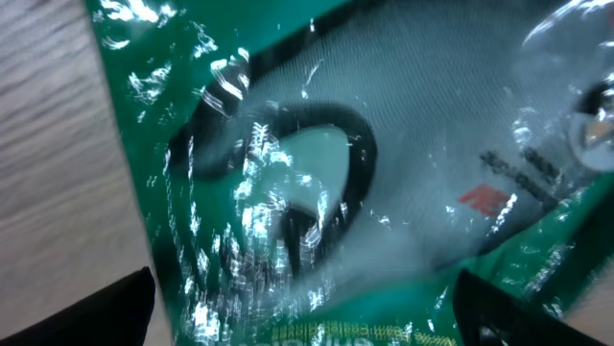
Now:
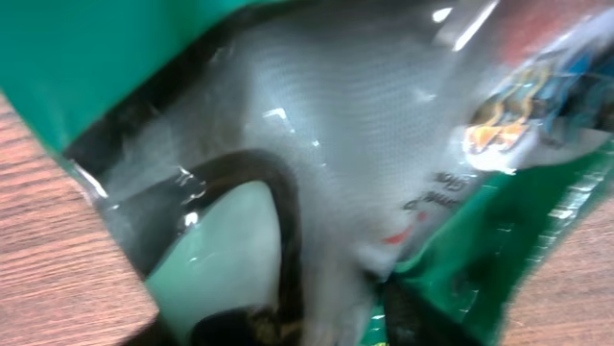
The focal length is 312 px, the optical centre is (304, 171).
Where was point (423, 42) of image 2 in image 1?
out of view
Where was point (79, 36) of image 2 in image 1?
out of view
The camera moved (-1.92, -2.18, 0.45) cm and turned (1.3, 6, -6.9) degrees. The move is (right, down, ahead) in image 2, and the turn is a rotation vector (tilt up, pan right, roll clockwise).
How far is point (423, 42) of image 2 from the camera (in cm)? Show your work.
In image 1: out of view, so can't triangulate
Estimated depth ≈ 6.7 cm
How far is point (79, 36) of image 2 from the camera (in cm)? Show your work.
In image 1: out of view, so can't triangulate
Estimated depth ≈ 6.0 cm
